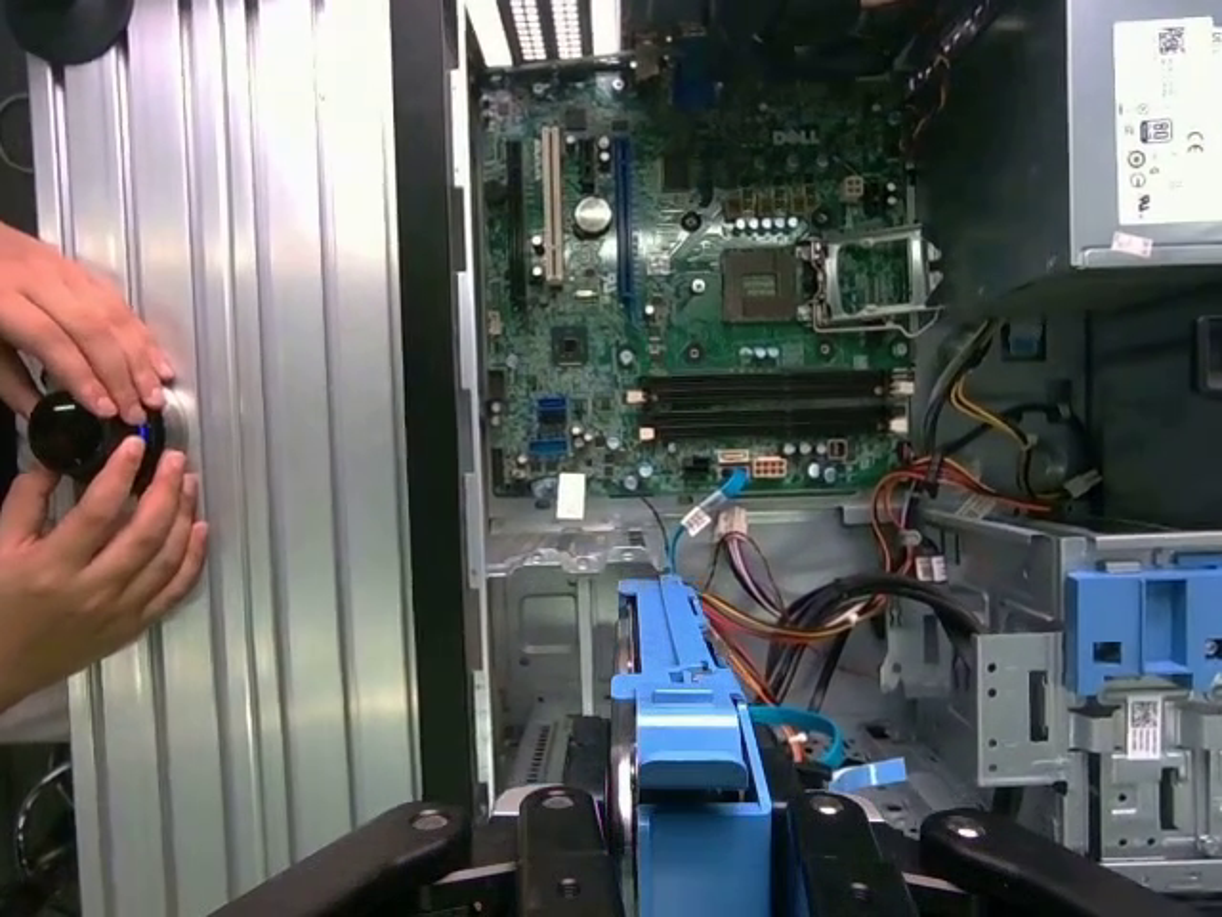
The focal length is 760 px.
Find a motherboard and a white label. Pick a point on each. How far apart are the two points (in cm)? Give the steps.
Motherboard: pixel (707, 268), depth ≈ 43.3 cm
White label: pixel (1142, 711), depth ≈ 29.2 cm
Offset in the image plane ≈ 26.0 cm
Depth offset = 43.3 - 29.2 = 14.1 cm
Distance = sqrt(offset in the image plane^2 + depth offset^2) = sqrt(26.0^2 + 14.1^2) = 29.6 cm
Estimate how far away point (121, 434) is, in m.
0.42
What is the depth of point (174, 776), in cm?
46.3
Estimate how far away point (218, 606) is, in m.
0.46
